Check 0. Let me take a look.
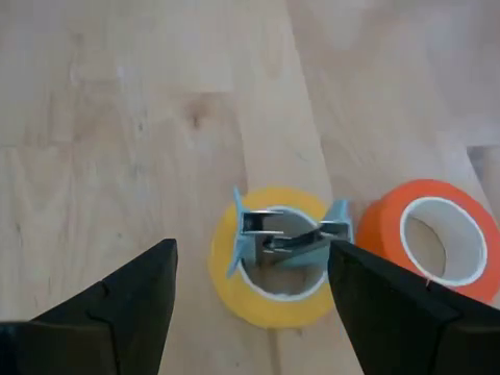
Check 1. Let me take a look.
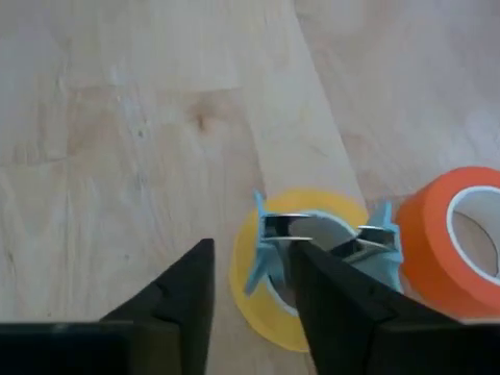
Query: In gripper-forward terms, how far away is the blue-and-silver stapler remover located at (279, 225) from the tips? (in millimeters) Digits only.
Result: 13
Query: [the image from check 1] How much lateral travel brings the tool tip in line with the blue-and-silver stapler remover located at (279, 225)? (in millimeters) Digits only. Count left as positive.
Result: -11
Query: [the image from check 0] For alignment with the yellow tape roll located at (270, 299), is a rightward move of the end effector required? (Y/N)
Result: Y
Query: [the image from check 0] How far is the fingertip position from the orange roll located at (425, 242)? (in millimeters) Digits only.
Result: 123
